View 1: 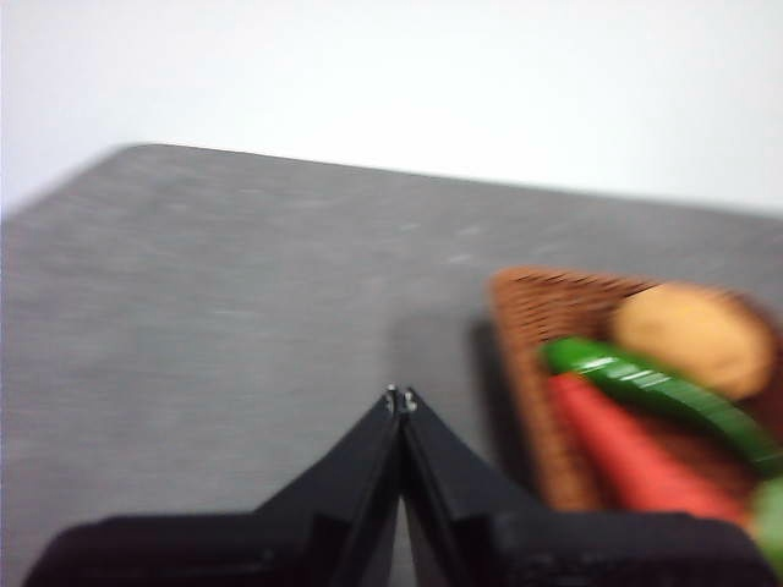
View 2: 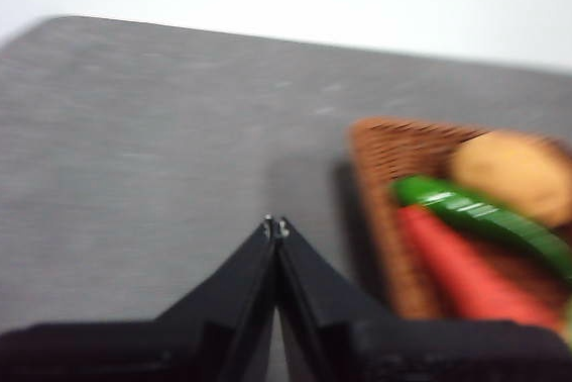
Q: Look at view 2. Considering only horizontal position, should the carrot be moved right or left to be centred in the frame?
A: left
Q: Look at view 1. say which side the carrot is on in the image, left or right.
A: right
